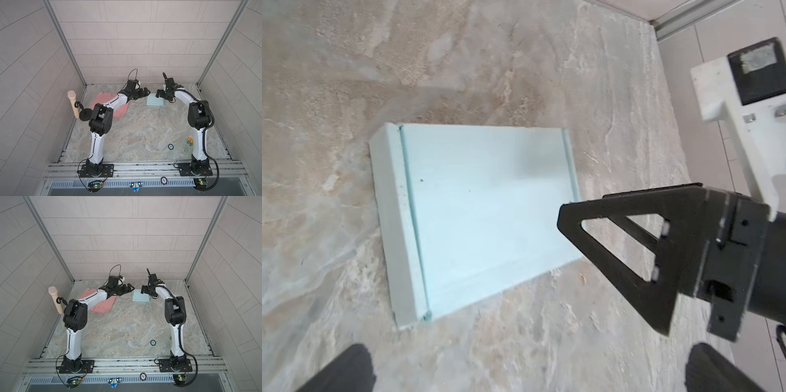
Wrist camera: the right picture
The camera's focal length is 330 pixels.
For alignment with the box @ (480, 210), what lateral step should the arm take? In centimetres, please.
2.9 cm left

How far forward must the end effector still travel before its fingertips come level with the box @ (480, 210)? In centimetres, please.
roughly 12.1 cm

